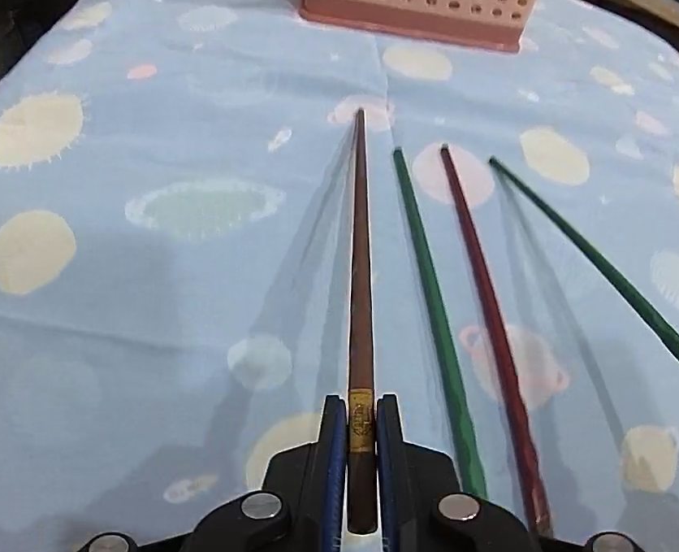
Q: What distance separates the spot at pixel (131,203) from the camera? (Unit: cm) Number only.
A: 22.2
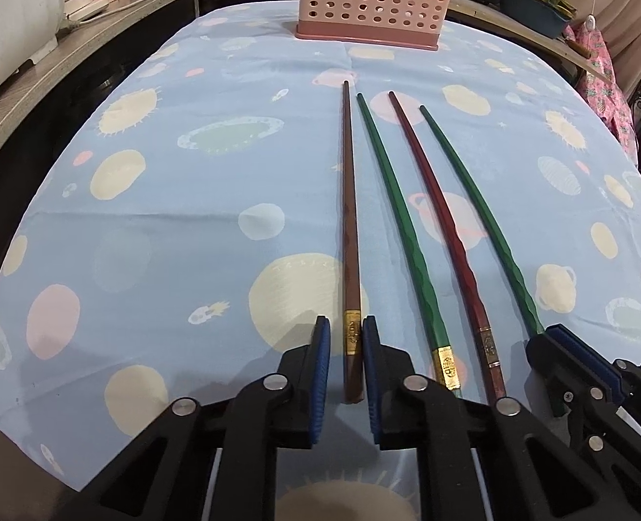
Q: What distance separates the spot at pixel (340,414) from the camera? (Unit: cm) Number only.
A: 11.2
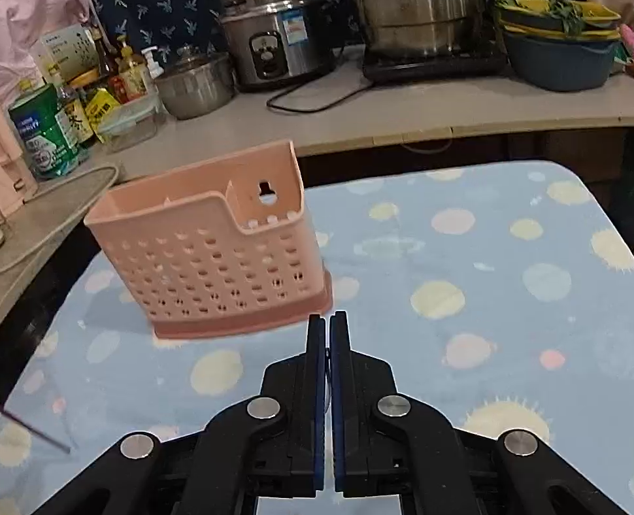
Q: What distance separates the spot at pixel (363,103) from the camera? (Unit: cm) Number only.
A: 67.5
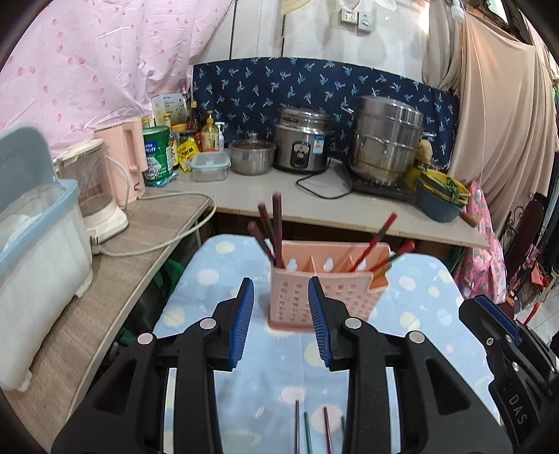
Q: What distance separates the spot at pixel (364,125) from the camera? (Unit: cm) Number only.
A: 67.1
